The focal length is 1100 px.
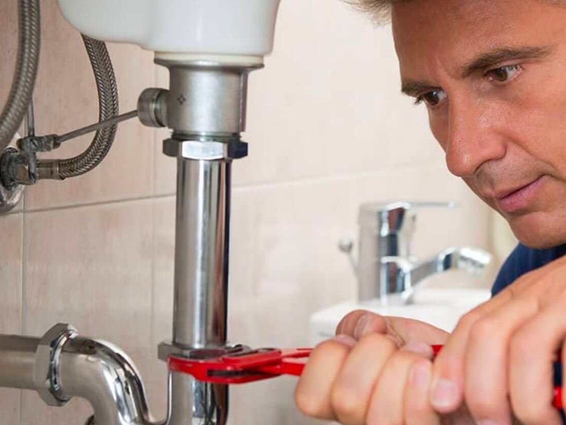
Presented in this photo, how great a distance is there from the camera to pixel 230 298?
1367 millimetres

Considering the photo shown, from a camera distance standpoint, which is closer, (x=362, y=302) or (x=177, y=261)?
(x=177, y=261)

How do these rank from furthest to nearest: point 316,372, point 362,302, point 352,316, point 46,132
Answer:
point 362,302
point 46,132
point 352,316
point 316,372

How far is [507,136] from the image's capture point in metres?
1.01

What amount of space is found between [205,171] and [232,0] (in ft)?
0.39

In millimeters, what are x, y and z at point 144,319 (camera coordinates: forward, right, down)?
(1191, -149, 115)

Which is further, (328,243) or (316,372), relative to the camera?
(328,243)

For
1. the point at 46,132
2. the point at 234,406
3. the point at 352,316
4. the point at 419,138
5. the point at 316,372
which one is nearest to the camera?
the point at 316,372

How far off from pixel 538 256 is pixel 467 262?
0.42 m

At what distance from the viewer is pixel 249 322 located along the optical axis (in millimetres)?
1414

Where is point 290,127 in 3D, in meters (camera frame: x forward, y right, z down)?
(1.50, 0.01, -0.11)

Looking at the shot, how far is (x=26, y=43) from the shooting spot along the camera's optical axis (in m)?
0.81

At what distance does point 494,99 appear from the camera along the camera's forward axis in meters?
1.00

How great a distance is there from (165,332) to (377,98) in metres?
0.71

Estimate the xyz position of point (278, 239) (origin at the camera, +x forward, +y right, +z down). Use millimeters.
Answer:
(1478, -6, 36)

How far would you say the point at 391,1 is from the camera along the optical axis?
1.08 meters

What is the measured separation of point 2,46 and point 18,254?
18 centimetres

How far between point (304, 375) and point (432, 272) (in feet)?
3.36

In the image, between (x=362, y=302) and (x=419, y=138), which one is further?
(x=419, y=138)

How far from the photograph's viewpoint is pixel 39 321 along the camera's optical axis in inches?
39.9

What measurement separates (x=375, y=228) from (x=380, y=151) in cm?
23

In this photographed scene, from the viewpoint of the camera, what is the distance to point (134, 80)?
1137 millimetres

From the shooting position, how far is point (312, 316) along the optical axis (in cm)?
150
